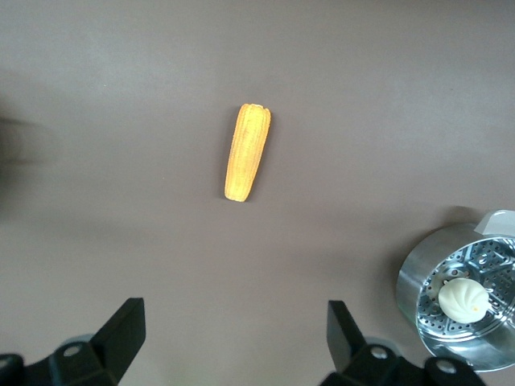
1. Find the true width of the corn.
about 4.7 centimetres
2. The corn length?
about 15.2 centimetres
